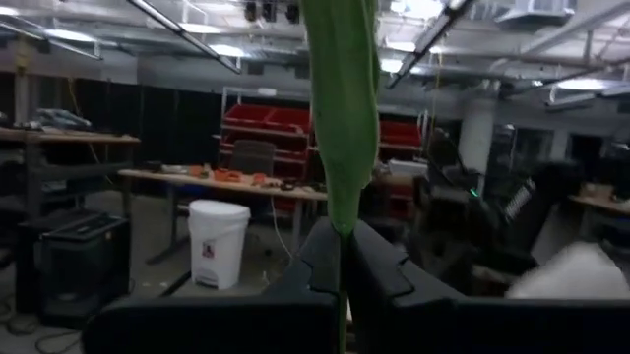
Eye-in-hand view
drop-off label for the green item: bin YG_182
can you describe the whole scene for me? a black gripper is pinching a long green leaf-like thing in front of the camera. behind it is a dim workshop with tables, a white bucket on the floor and shelves of red bins. strip lights and pipes run along the open ceiling.
Note to self: check how much farther the surface at (307,140) is from the camera than the green leaf at (343,201). I need it in meters. Just the number. 3.57
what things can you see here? a long green leaf-like thing, black gripper fingers, a white bucket, work tables, red bins on shelves and ceiling lights.
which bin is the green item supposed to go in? bin YG_182
Determine whether the surface at (427,124) is positioned at a distance of less than 3 metres from the camera. no
Depth to the surface at (164,281), please. I need it in meters. Just the number. 2.42
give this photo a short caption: gripper holding something green and leafy in a workshop
nearer the camera? the surface at (44,267) or the surface at (257,281) surface at (44,267)
